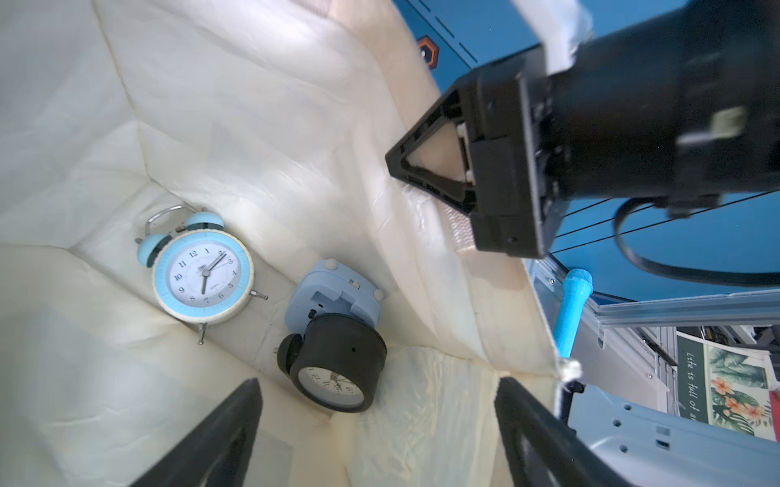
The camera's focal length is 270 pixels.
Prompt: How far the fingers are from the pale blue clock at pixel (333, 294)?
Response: Around 17.9 cm to the pale blue clock at pixel (333, 294).

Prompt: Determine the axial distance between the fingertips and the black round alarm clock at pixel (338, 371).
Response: About 9.8 cm.

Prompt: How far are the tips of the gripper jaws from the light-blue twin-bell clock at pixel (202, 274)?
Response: 24.0 cm, roughly.

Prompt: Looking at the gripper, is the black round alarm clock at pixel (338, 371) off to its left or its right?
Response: Left.

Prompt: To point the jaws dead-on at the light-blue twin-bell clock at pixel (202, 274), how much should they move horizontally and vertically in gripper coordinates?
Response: In the tool frame, pointing the fingers straight at the light-blue twin-bell clock at pixel (202, 274) calls for a shift of 17.2 cm left and 5.8 cm down.

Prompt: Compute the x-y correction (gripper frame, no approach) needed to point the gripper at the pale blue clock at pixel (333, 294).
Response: To center the pale blue clock at pixel (333, 294) on the tool axis, the gripper moves 4.8 cm left and 7.8 cm down.

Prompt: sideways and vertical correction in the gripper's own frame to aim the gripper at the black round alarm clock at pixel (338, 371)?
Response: To center the black round alarm clock at pixel (338, 371) on the tool axis, the gripper moves 3.8 cm left and 11.1 cm down.

